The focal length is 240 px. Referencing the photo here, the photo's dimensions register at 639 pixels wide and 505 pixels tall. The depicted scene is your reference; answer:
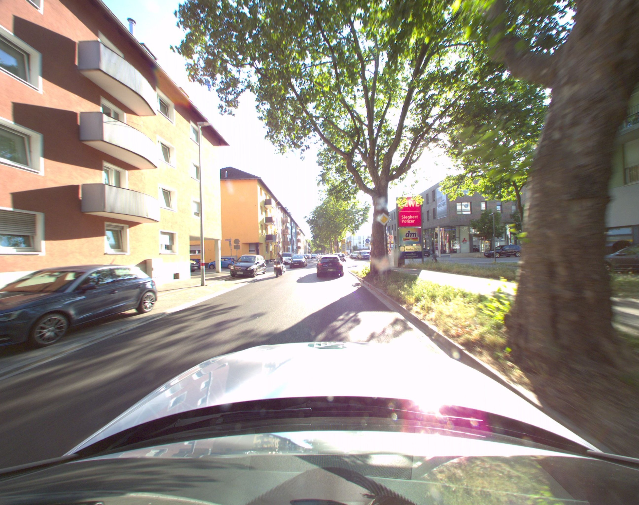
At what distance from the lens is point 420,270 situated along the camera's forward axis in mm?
15150

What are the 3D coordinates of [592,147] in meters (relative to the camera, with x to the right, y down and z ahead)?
(2.74, -1.05, 2.44)

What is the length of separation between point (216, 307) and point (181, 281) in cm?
942

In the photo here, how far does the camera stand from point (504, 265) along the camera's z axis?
1892 cm

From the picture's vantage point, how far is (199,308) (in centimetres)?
738

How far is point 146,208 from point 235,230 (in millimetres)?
23756

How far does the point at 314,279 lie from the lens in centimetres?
1436

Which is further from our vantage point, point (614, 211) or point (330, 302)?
point (614, 211)

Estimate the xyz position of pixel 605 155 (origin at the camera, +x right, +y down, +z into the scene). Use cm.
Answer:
(304, -101, 258)

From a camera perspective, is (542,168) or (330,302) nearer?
(542,168)

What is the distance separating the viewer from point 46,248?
8.11 meters

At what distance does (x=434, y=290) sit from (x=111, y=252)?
1337 centimetres

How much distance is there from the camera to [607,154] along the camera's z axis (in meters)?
2.47

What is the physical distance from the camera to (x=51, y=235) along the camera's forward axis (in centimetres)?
823

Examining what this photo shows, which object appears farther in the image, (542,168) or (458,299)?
(458,299)

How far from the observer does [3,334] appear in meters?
3.97

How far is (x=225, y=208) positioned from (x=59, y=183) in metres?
26.6

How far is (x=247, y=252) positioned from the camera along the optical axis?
34940 mm

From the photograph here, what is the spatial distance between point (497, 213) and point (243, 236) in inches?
1438

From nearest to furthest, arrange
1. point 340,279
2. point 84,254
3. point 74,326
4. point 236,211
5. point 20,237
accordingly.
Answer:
point 74,326, point 20,237, point 84,254, point 340,279, point 236,211

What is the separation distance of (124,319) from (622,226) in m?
28.0

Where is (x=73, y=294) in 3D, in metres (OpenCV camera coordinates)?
(-5.24, 0.89, 4.99)

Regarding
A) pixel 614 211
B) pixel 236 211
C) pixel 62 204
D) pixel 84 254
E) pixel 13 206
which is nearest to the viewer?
pixel 13 206
